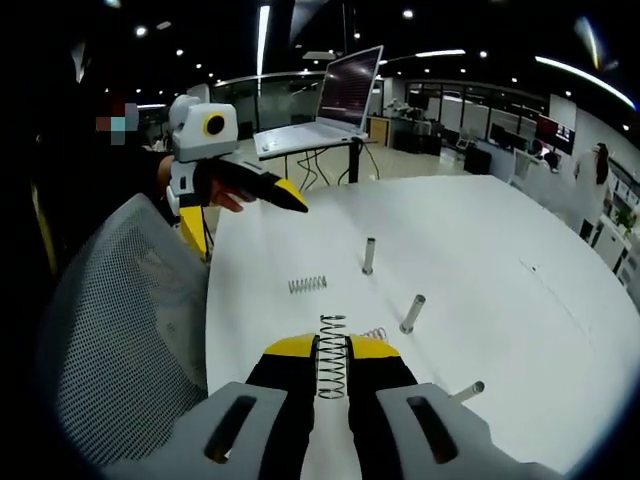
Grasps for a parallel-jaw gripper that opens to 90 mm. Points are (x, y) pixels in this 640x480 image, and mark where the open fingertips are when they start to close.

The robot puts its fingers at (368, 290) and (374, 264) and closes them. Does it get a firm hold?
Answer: No

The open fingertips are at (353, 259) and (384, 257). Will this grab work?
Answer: Yes

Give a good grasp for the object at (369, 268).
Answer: [[360, 252], [378, 263]]

